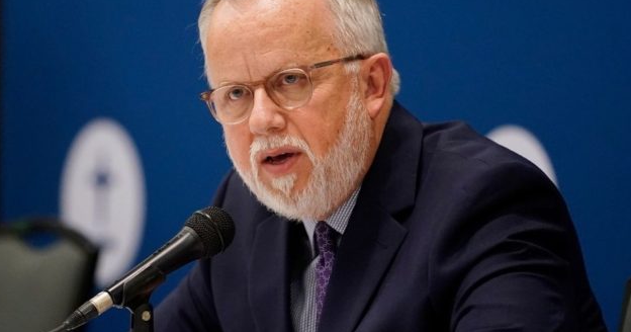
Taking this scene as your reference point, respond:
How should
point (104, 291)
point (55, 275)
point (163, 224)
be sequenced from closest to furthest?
point (104, 291) < point (55, 275) < point (163, 224)

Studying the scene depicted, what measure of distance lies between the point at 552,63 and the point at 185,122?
2.49 meters

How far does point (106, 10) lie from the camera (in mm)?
9815

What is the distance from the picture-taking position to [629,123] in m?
6.75

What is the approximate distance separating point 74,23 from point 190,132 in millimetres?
1227

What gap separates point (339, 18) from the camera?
4.94 meters

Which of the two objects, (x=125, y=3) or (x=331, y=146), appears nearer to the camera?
(x=331, y=146)

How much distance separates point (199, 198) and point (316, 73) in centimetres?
432

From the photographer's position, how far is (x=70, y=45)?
1016 cm

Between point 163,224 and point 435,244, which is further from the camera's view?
point 163,224

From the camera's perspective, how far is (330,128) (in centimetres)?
491

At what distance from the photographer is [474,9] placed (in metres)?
7.46

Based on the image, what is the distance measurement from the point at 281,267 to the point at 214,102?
1.36 ft

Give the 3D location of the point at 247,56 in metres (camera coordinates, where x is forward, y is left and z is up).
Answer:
(4.84, 0.15, 0.24)

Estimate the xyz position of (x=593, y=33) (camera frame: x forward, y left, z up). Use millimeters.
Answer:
(6856, -867, 412)

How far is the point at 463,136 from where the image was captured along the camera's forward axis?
510cm

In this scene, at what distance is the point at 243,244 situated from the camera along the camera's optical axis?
544cm

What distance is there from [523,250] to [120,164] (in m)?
5.46

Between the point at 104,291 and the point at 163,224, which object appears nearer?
the point at 104,291

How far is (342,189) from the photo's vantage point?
4973mm

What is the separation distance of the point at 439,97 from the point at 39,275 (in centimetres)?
154

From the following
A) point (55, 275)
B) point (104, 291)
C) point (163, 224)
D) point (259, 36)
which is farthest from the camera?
point (163, 224)

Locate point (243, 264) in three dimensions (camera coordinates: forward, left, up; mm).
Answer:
(5392, 177, -242)
